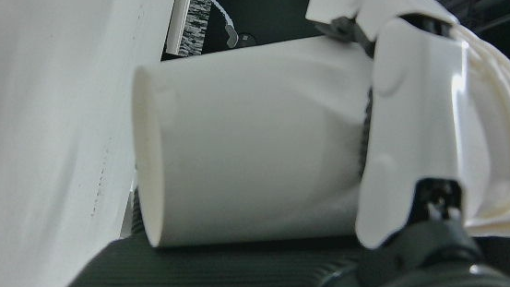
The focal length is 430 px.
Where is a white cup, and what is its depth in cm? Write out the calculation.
Pixel: (246, 134)
Endpoints: (135, 148), (361, 134)
Apparent size = sqrt((361 - 135)**2 + (148 - 134)**2) = 226 px
Real size ~ 5.9 cm
Depth = focal length * real size / apparent size = 430 * 5.9 / 226 = 11.2 cm
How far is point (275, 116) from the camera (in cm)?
10.6
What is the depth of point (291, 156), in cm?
10.4
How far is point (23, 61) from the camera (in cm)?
19.7
